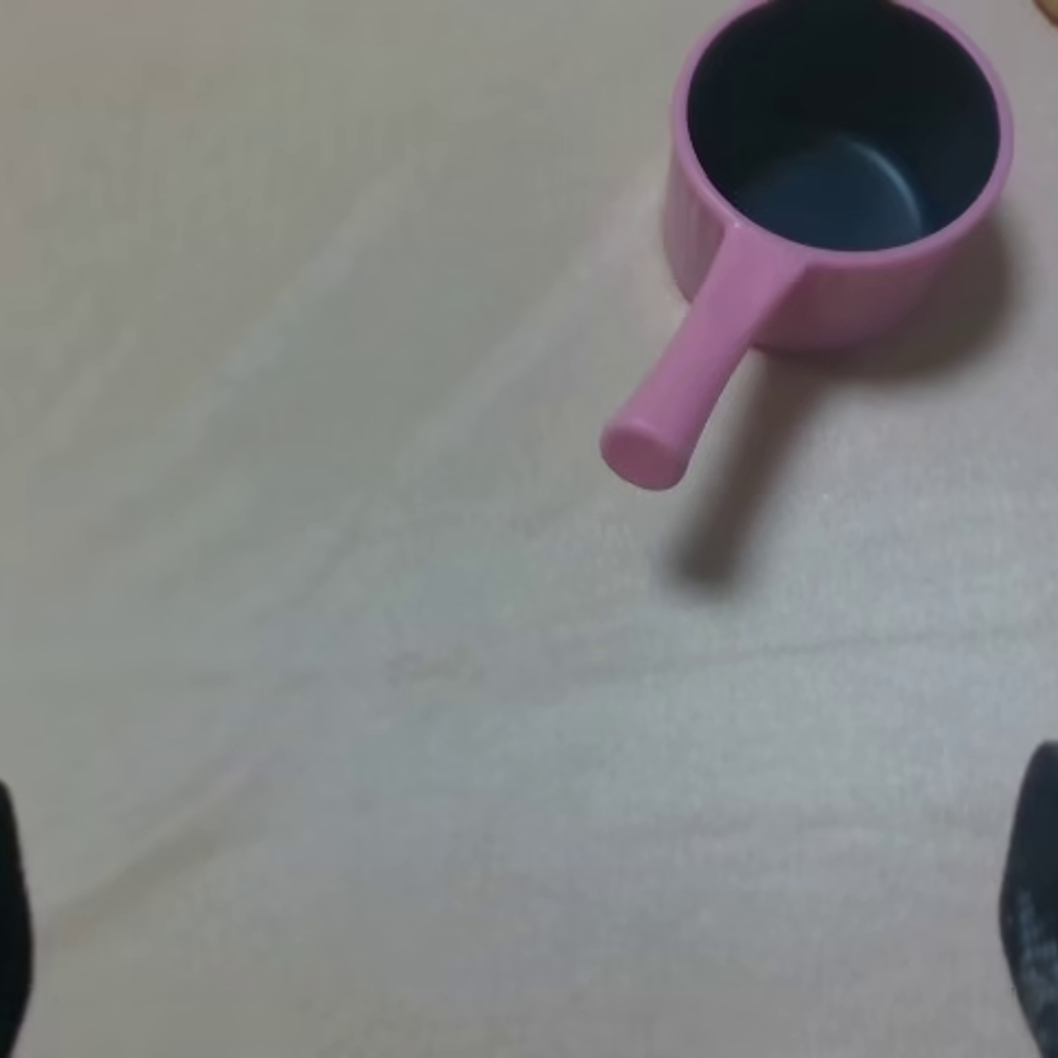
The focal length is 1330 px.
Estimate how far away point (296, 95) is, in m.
0.42
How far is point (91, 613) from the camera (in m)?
0.36
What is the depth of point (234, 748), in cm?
34.7
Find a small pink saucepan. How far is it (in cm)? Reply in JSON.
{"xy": [843, 126], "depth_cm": 40.1}
